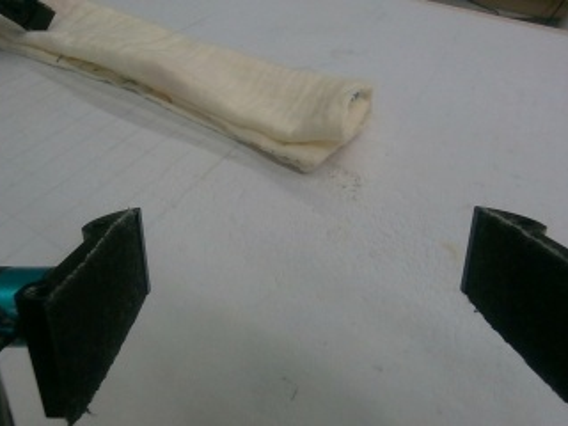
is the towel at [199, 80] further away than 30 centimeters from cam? Nope.
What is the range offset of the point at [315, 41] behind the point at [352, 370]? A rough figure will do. The gap is 18 centimeters.
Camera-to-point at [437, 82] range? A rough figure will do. The point at [437, 82] sits about 29 centimeters away.
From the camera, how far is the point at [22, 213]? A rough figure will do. 18 centimeters, roughly.
